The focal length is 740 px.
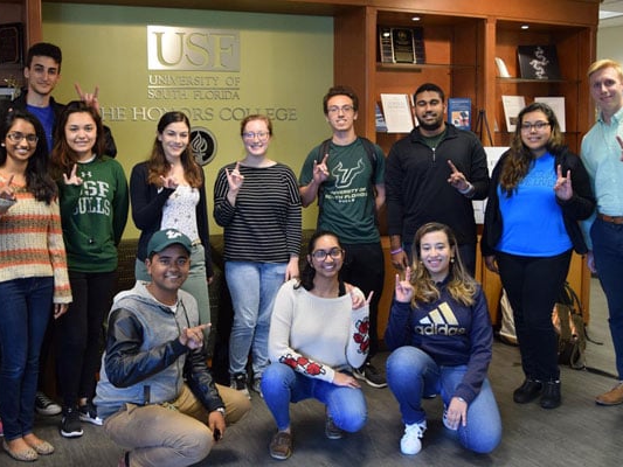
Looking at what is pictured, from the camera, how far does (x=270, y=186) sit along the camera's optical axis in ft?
12.6

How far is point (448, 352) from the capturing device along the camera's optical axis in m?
3.32

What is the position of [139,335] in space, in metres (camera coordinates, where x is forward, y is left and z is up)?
(2.78, 0.65, -0.39)

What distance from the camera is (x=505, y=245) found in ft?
12.3

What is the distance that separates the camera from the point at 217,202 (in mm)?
3823

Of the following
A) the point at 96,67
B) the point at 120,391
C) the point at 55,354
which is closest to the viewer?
the point at 120,391

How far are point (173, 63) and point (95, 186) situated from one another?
1555 millimetres

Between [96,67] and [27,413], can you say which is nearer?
[27,413]

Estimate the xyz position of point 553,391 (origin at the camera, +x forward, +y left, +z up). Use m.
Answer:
(3.80, -1.23, -0.80)

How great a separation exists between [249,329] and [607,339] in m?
2.70

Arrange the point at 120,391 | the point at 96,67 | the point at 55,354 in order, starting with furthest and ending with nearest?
the point at 96,67 > the point at 55,354 > the point at 120,391

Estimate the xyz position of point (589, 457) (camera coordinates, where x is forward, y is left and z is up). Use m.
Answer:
(3.19, -1.18, -0.95)

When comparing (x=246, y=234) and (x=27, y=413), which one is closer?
(x=27, y=413)

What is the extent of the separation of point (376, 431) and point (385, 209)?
1.89m

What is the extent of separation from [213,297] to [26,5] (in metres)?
1.88

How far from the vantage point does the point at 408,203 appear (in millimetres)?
4073

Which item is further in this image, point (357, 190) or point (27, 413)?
point (357, 190)

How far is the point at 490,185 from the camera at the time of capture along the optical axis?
389 centimetres

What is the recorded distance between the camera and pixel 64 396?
3.42 meters

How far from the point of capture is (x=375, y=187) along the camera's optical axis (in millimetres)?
4122

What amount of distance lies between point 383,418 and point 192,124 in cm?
226

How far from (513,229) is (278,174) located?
1223 mm

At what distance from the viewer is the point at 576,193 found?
3.65m
